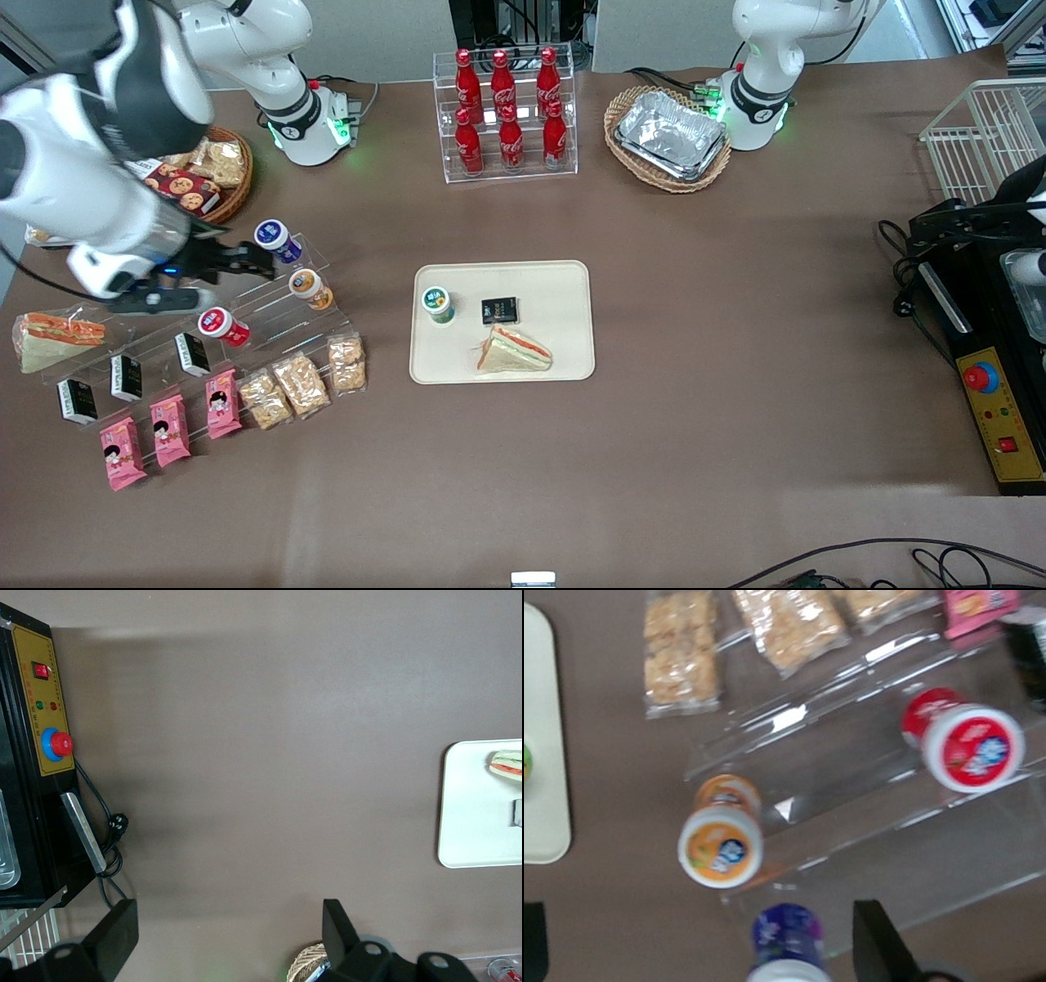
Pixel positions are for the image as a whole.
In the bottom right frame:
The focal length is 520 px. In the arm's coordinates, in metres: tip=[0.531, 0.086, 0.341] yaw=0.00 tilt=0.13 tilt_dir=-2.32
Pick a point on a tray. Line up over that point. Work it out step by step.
Tray: pixel (542, 841)
Going straight down, the gripper lands at: (762, 699)
Offset right in the picture: about -0.230 m
Offset up in the picture: about -0.147 m
Picture right, in the arm's axes = (cos(yaw), sin(yaw)) = (cos(0.00), sin(0.00)) = (1.000, 0.000)
Picture up, in the arm's axes = (-sin(yaw), cos(yaw)) = (0.000, 1.000)
Move = offset right * picture right + offset up * picture up = -0.230 * (1.000, 0.000) + (-0.147) * (0.000, 1.000) = (-0.230, -0.147) m
Goal = tip + move = (0.531, 0.086) + (-0.230, -0.147) = (0.301, -0.061) m
Distance to move = sqrt((-0.230)^2 + (-0.147)^2) = 0.273 m
Lined up already (within 0.02 m)? 0.273 >= 0.02, so no
